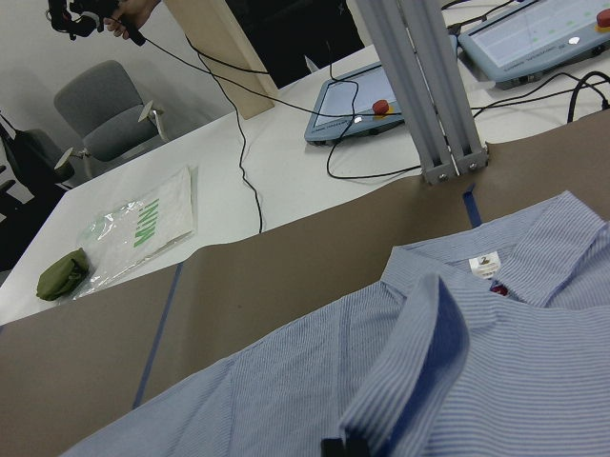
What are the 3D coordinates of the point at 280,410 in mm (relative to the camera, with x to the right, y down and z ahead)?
(-23, 165, 395)

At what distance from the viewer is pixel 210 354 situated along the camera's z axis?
0.49 m

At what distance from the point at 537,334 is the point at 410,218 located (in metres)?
0.18

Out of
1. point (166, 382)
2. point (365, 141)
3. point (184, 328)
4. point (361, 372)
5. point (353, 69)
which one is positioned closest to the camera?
point (361, 372)

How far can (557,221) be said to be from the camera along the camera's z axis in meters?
0.38

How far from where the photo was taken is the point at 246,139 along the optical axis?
1.07 meters

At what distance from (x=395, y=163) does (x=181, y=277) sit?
1.268ft

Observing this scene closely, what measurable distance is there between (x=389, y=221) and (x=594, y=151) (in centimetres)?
20.8

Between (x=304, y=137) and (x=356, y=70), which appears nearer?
(x=304, y=137)

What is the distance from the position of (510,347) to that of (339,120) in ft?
1.97

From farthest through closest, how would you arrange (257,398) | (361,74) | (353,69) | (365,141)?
(353,69), (361,74), (365,141), (257,398)

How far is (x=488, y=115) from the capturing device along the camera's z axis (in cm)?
69.9

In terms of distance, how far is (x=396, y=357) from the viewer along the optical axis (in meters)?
0.18

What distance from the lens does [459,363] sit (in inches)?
7.46

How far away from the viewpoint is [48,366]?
623 millimetres

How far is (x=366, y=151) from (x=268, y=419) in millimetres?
524

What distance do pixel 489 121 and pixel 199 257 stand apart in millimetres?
489

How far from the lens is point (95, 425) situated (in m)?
0.50

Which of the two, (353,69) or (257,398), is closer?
(257,398)

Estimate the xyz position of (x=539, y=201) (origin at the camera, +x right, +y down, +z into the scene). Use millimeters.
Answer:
(221, -24, 417)

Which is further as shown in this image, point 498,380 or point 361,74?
point 361,74

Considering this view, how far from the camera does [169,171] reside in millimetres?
1161

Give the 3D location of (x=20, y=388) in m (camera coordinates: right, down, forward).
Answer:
(-0.402, 0.228, 0.618)
